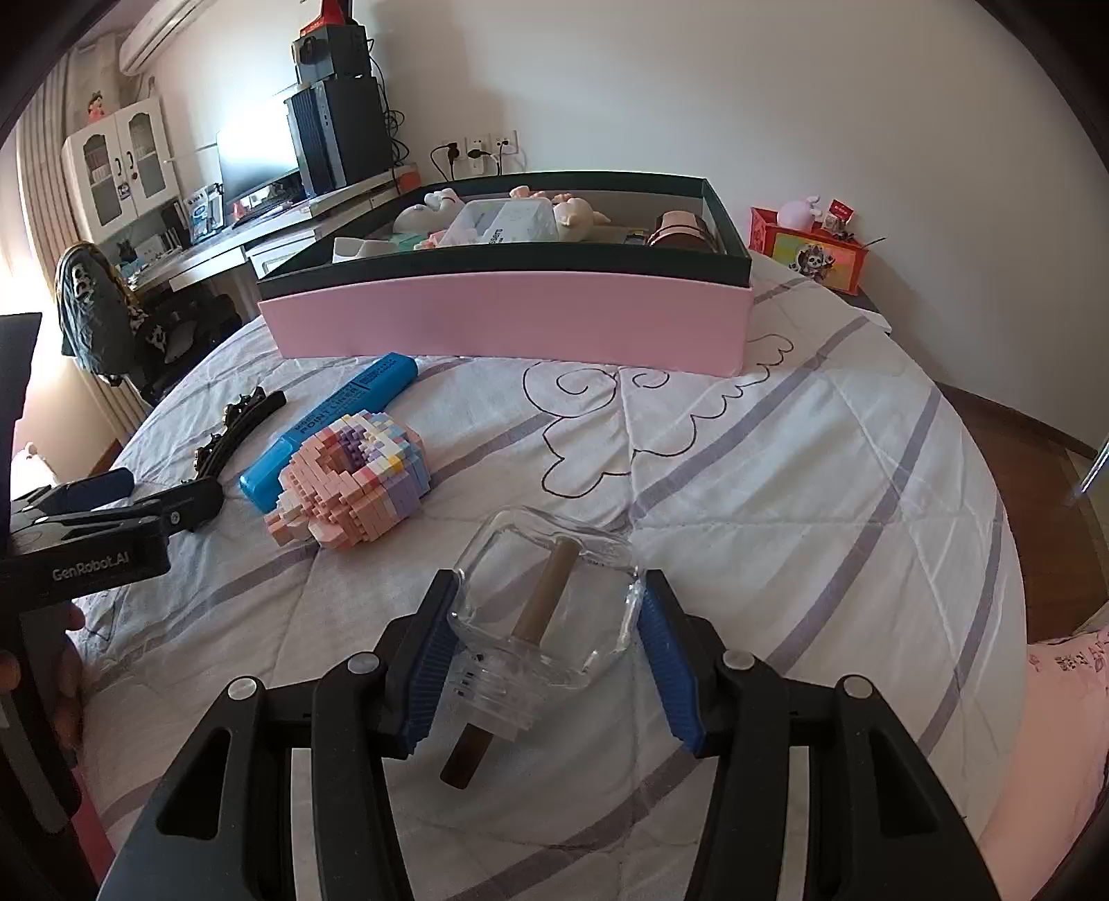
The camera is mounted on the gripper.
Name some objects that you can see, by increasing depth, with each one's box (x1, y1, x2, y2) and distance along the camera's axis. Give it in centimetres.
1. brown stick: [440, 536, 582, 789], 8.8 cm
2. pink building block toy: [265, 412, 430, 548], 12.9 cm
3. pink box: [259, 271, 753, 377], 17.6 cm
4. black hair clip: [194, 386, 286, 478], 18.7 cm
5. pink plush toy: [554, 195, 611, 243], 28.2 cm
6. red box: [749, 208, 869, 295], 89.4 cm

